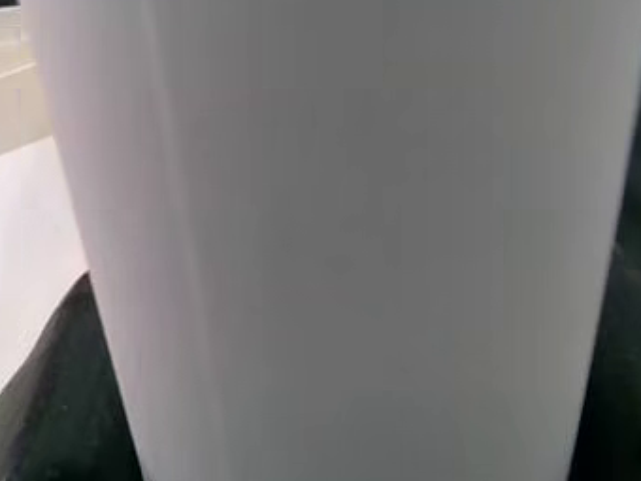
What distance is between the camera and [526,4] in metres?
0.044

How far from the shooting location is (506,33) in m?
0.045

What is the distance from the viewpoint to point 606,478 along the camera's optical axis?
64mm

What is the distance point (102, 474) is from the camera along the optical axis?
0.060 meters

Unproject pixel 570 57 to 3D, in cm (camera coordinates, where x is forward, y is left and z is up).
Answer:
(4.7, -1.5, 1.1)

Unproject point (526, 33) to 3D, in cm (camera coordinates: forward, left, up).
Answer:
(4.5, -1.2, 1.2)

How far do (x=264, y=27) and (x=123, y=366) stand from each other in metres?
0.029

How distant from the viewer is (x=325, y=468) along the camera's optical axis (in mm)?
56

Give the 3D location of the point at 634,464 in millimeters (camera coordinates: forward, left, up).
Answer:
(62, -24, -17)

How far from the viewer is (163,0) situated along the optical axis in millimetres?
42

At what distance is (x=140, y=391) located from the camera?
57 millimetres

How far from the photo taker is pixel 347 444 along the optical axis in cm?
5.6

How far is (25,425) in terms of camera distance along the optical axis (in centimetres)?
6.1
